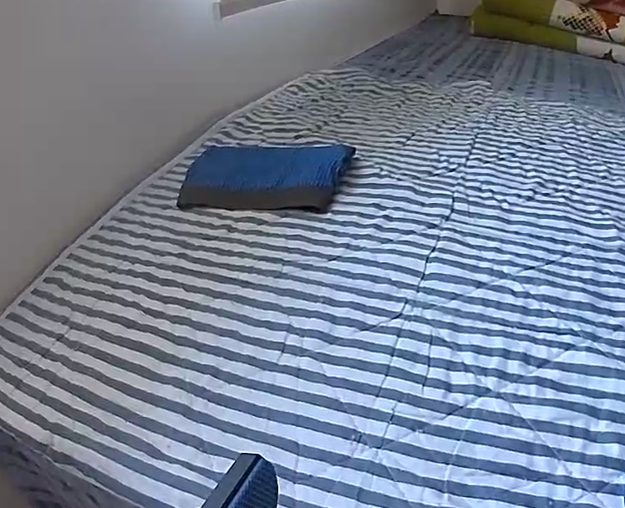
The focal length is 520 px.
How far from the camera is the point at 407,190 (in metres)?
0.645

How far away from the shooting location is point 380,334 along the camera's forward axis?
17.27 inches

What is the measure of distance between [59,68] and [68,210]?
0.178 metres

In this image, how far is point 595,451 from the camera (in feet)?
1.008

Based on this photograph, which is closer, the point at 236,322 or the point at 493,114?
the point at 236,322

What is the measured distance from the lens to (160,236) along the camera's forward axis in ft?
2.042

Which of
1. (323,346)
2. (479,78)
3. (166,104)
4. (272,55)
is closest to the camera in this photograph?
(323,346)

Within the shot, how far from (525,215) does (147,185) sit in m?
0.534

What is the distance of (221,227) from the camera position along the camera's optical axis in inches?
24.52

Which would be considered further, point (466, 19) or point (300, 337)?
point (466, 19)

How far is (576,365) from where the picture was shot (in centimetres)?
37.6

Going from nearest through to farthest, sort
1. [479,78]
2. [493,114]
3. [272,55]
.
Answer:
[493,114]
[272,55]
[479,78]

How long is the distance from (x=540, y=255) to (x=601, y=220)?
12.0cm

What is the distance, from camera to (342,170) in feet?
2.209

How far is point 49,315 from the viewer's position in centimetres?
52.2

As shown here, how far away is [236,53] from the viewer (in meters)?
0.868

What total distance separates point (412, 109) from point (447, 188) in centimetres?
32.2

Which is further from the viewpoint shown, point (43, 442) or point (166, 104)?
point (166, 104)

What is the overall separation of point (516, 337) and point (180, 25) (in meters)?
0.643

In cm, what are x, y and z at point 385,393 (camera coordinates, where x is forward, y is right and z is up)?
(38.5, 5.5, -10.8)

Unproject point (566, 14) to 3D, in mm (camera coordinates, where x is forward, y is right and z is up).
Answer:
(1348, 733, 781)

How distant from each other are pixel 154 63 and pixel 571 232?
0.610 meters

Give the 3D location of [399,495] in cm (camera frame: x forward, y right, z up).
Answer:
(31.0, 5.2, -15.8)
